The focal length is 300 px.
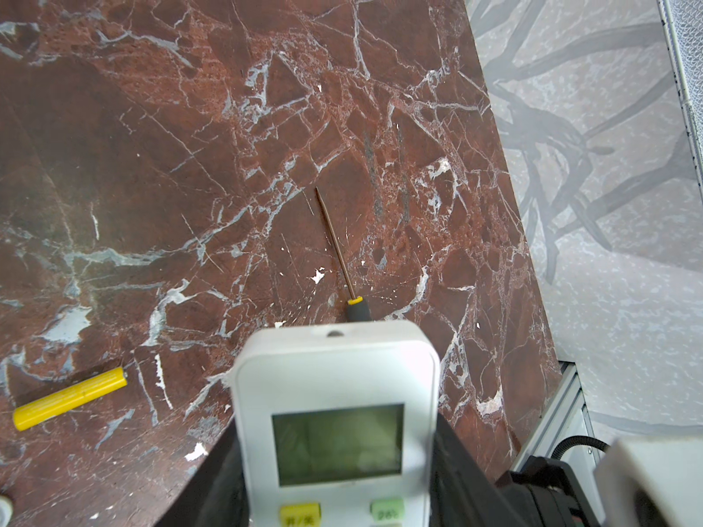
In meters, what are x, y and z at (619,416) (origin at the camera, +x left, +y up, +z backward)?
(-0.468, -0.249, -0.529)

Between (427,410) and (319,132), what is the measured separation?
9.68 inches

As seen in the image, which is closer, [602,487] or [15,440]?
[602,487]

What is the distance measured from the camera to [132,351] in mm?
169

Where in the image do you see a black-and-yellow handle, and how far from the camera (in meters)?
(334, 245), 0.260 meters

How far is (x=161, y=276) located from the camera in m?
0.182

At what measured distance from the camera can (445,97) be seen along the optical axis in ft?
1.328

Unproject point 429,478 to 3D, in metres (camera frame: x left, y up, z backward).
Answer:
(-0.023, -0.059, -0.087)

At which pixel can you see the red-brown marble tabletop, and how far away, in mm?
[152, 138], 188 mm

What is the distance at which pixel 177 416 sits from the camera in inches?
7.03

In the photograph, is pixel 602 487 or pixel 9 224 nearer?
pixel 602 487

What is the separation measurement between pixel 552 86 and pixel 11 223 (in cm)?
63.2

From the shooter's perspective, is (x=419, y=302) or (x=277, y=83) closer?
(x=277, y=83)

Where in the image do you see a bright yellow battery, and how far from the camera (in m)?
(70, 399), 0.145 m

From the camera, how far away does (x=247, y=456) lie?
0.260ft

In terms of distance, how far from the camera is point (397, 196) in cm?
32.3

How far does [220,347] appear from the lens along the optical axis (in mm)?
198

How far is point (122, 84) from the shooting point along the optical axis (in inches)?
7.14

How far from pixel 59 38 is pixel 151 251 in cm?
12.4

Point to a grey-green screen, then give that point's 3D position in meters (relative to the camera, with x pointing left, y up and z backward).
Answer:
[340,445], at (0.003, -0.047, -0.081)

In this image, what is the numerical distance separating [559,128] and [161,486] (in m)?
0.627
